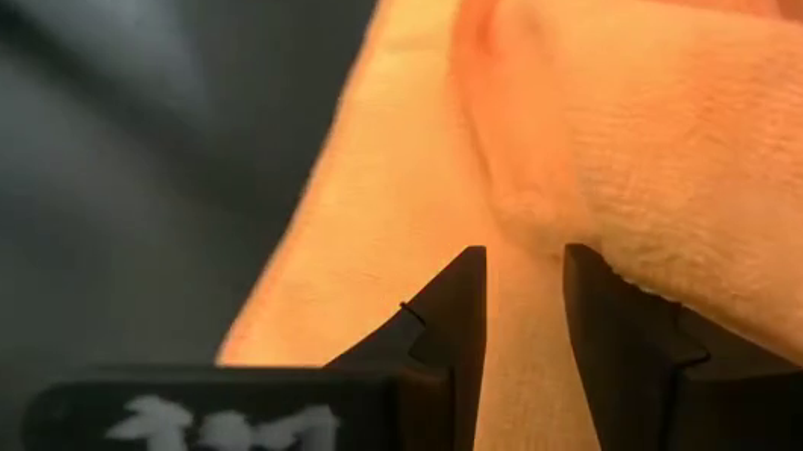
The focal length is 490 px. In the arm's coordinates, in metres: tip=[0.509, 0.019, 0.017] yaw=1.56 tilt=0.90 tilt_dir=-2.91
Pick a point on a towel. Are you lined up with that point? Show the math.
Towel: pixel (653, 80)
Going straight down, the gripper lands at: (536, 285)
Gap right in the image ≈ 0.033 m
Gap up in the image ≈ 0.029 m
Image right, in the arm's axes = (cos(yaw), sin(yaw)) = (cos(1.56), sin(1.56)) = (0.011, 1.000)
Image up, in the arm's axes = (-sin(yaw), cos(yaw)) = (-1.000, 0.011)
Move = gap right × image right + gap up × image up = 0.033 × (0.011, 1.000) + 0.029 × (-1.000, 0.011) = (-0.029, 0.033) m
Target = tip + move = (0.509, 0.019) + (-0.029, 0.033) = (0.480, 0.052) m
Length of the move = √((-0.029)² + 0.033²) = 0.044 m
Lined up (within 0.02 m)? 0.044 ≥ 0.02, so no
